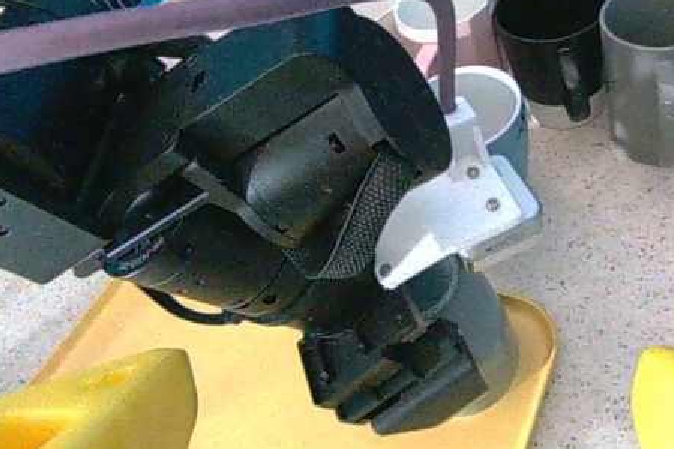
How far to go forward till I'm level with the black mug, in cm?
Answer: About 40.9 centimetres.
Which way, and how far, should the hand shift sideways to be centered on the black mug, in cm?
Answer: 11.2 centimetres to the right.
